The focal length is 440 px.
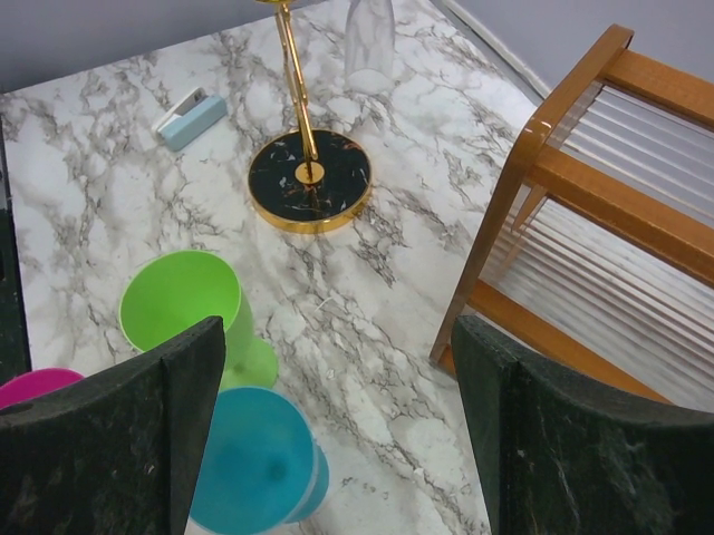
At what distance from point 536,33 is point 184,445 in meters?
0.725

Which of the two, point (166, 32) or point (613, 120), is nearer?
point (613, 120)

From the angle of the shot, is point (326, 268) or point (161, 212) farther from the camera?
point (161, 212)

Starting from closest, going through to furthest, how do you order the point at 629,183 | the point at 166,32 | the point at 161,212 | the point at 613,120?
the point at 629,183 → the point at 613,120 → the point at 161,212 → the point at 166,32

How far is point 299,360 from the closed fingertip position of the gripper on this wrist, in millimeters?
315

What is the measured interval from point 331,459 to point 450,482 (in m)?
0.109

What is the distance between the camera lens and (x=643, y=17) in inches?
19.33

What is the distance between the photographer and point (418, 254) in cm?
51.1

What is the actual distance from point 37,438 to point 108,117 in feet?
2.286

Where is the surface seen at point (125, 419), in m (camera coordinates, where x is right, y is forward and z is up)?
(-0.045, 0.083, -0.029)

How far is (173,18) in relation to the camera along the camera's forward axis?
0.716 meters

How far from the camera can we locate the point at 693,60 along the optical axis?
0.462 m

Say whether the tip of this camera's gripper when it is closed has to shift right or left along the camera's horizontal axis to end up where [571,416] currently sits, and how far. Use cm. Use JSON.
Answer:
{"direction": "right", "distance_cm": 4.1}

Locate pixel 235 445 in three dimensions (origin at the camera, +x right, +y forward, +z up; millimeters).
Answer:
(-88, 312, -126)

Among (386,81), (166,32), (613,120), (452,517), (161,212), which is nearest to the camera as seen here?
(613,120)

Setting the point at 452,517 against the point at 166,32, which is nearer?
the point at 452,517

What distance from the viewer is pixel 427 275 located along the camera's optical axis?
0.498 metres

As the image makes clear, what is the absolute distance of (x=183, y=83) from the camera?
0.665 meters

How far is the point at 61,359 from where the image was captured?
17.83 inches

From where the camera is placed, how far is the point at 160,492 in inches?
3.83

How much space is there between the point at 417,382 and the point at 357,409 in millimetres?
65

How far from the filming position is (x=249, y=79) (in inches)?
26.24

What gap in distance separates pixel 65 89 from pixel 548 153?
2.442ft

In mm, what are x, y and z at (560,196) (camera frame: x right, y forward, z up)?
(88, 191, 32)

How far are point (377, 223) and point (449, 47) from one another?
366 mm

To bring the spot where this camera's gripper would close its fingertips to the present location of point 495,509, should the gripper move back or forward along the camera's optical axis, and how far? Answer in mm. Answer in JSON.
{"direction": "back", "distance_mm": 42}

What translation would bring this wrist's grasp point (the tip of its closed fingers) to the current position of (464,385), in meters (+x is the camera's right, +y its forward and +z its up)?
(0.039, -0.014, -0.017)
